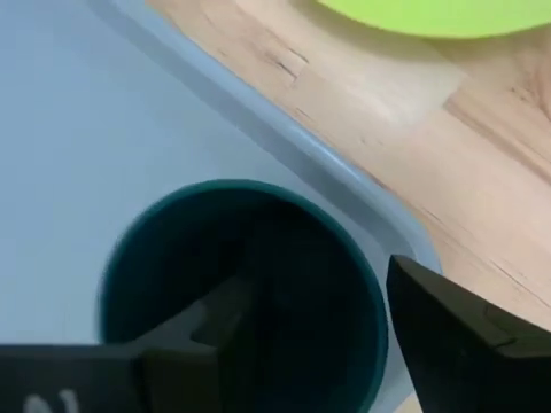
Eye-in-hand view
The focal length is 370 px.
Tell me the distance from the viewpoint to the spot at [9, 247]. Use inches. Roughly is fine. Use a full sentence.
In camera coordinates, the spot at [9, 247] has a depth of 9 inches.
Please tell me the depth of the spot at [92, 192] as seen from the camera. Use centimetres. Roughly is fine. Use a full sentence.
The spot at [92, 192] sits 23 centimetres from the camera.
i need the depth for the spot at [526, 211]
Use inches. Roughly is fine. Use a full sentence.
In this image, the depth of the spot at [526, 211] is roughly 7 inches.
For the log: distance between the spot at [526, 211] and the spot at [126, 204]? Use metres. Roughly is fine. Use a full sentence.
The distance from the spot at [526, 211] to the spot at [126, 204] is 0.22 metres.
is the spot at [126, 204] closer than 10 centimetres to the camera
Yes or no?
No
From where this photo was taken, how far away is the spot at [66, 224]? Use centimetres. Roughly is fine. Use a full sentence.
From the lens, the spot at [66, 224] is about 23 centimetres away.
